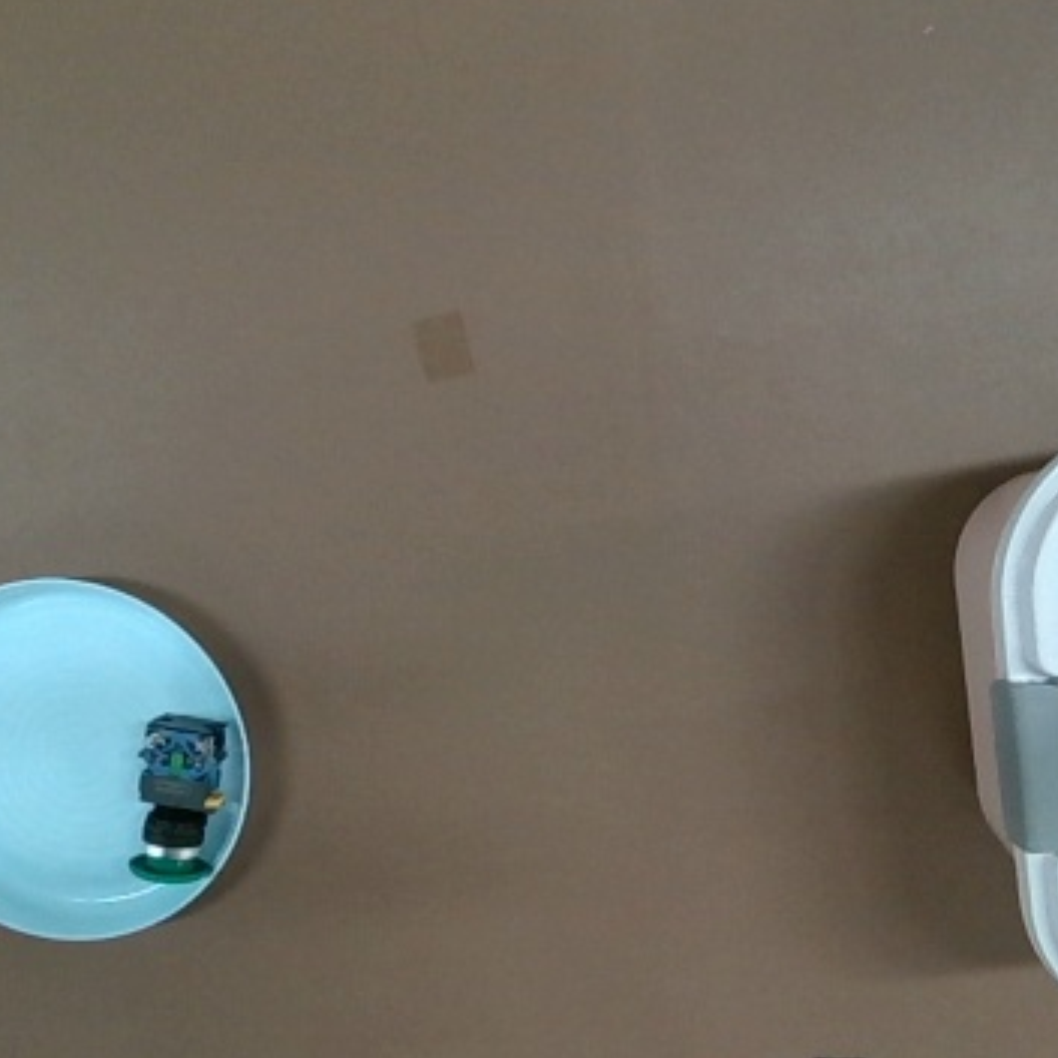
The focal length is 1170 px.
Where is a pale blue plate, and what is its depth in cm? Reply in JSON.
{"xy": [19, 704], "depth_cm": 58.5}
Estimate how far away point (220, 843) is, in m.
0.581
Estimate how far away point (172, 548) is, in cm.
57.2
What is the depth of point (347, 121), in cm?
53.8
